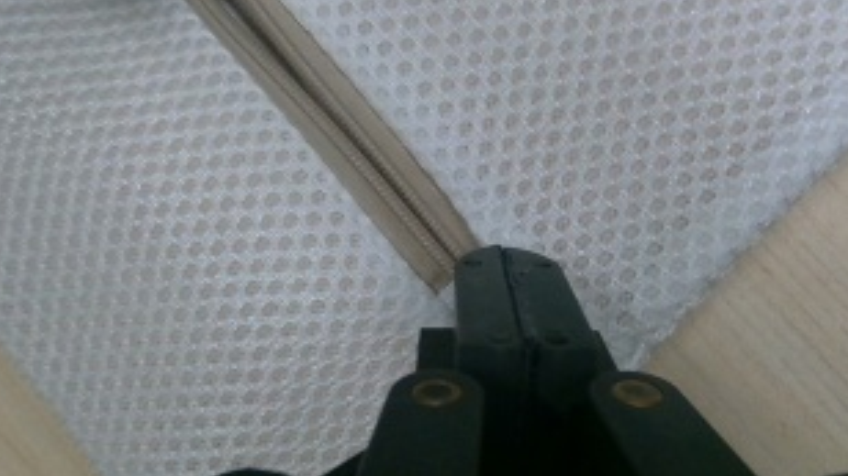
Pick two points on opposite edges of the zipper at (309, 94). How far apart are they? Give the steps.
Physical span: about 1.4 cm
Opposite edges: (286, 115), (339, 70)
Apparent span = sqrt((339 - 286)^2 + (115 - 70)^2) = 70 px
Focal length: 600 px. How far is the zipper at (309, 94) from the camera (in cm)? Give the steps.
Depth = focal length * physical span / apparent span = 600 * 1.4 / 70 = 12.0 cm
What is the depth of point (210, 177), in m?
0.12
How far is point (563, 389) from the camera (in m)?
0.07
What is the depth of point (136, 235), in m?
0.12
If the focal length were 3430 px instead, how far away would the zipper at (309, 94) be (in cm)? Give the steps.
Depth = focal length * physical span / apparent span = 3430 * 1.4 / 70 = 68.6 cm
